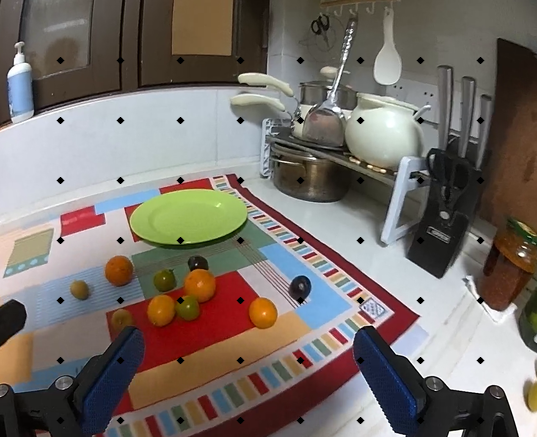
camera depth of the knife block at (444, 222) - 350 millimeters
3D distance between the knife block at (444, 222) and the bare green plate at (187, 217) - 452 millimeters
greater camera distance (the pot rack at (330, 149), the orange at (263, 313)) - the pot rack
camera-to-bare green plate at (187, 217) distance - 475 millimeters
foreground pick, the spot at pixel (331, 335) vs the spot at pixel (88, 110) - the spot at pixel (331, 335)
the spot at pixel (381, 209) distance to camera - 607 millimeters
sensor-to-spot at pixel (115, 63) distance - 445 millimeters
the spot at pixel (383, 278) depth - 362 millimeters
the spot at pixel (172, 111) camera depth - 523 millimeters
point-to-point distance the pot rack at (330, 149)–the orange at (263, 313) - 381 millimeters
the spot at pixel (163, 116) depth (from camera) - 516 millimeters
